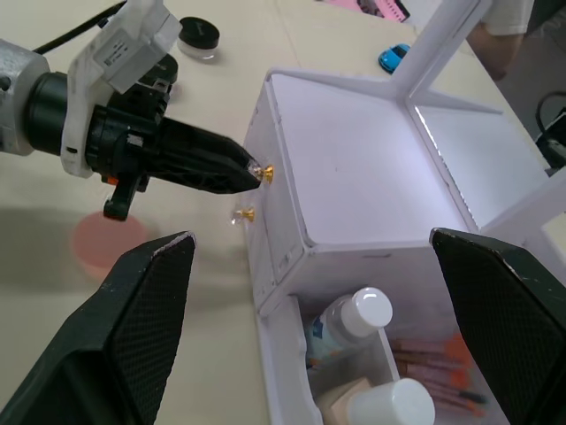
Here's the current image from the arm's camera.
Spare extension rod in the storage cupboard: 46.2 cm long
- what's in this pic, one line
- A robot gripper reaching for a gold knob on a white organizer with bottles stored in it.
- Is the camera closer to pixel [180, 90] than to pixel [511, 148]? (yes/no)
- no
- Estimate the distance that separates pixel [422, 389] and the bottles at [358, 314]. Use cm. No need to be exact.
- 5 centimetres
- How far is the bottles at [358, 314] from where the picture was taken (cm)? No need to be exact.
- 19 centimetres
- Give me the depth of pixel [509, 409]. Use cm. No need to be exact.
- 7 centimetres
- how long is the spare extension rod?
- 46.2 cm
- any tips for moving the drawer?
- Move it slowly and smoothly so the things inside don't tip or roll.
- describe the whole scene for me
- A white organizer sits on a pale tabletop with an open compartment holding white-capped bottles and some slim reddish-brown items. A black robot gripper is at one of the gold knobs on its side, and dark gripper fingers show at the bottom edges. Black-lidded jars, a pink round item and a small blue toy-like object are also around the table.
